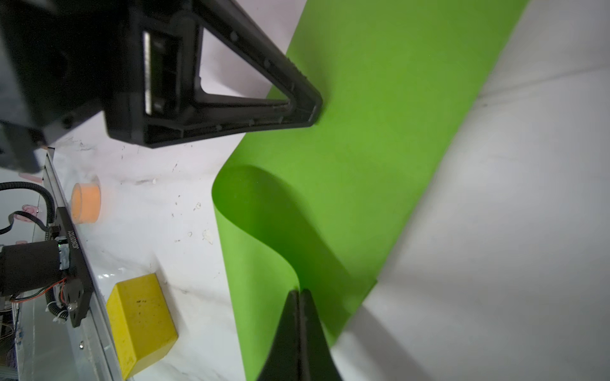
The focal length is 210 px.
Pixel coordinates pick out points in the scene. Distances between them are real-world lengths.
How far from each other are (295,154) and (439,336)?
0.307 feet

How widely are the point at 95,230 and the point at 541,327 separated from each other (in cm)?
41.3

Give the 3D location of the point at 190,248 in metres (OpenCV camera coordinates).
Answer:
(-0.084, 0.050, 0.167)

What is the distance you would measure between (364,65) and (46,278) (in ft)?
1.512

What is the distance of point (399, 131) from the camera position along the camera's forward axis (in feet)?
0.283

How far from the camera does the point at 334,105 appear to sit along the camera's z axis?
0.104 metres

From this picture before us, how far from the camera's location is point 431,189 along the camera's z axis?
0.081 metres

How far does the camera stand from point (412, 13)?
0.086m

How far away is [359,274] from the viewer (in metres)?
0.095

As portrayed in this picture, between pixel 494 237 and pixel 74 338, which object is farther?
pixel 74 338

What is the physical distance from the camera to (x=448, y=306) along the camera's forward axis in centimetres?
7.8

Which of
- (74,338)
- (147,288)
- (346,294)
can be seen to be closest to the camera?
(346,294)

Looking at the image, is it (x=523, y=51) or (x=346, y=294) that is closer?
(x=523, y=51)

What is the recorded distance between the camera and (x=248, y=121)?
10.1 centimetres

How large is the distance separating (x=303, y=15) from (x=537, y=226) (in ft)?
0.430

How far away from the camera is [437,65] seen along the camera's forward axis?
0.263ft

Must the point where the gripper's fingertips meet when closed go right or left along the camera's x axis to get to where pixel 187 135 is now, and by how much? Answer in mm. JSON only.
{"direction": "left", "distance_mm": 48}

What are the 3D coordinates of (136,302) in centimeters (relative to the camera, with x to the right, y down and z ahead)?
(-12.8, 9.1, 16.9)

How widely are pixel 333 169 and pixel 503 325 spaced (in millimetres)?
78

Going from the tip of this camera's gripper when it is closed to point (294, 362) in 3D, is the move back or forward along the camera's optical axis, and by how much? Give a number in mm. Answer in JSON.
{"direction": "back", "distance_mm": 35}

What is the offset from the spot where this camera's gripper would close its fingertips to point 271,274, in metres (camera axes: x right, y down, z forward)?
(-0.012, -0.006, 0.014)

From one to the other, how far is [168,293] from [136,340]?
0.034 m

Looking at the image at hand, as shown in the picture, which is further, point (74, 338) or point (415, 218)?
point (74, 338)

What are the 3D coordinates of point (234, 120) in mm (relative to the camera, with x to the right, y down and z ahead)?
(-29, -26, 99)

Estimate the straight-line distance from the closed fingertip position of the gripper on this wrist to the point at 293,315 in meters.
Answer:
0.019

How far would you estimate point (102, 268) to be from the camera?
0.878 ft

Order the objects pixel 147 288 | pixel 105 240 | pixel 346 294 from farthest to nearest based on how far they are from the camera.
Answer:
pixel 105 240, pixel 147 288, pixel 346 294
